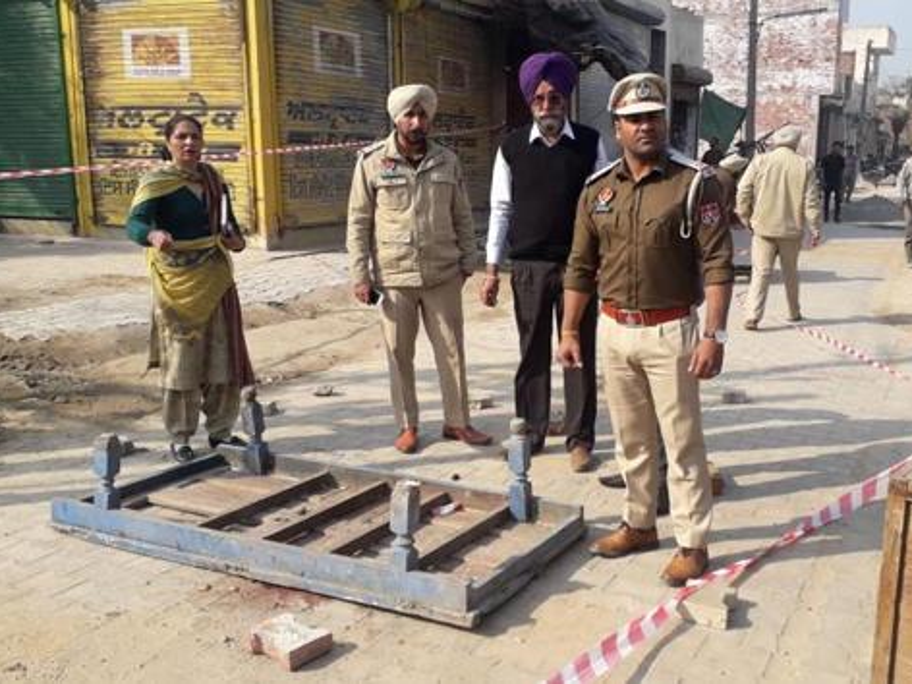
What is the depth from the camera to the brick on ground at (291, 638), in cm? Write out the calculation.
Edge pixels: (256, 625), (325, 655)
True span across the view ~ 24.9 cm
Span in the image = sqrt((325 - 256)**2 + (655 - 625)**2) = 75 px
Focal length ~ 990 px
Distance from the camera = focal length * true span / span in the image = 990 * 24.9 / 75 = 328.7 cm
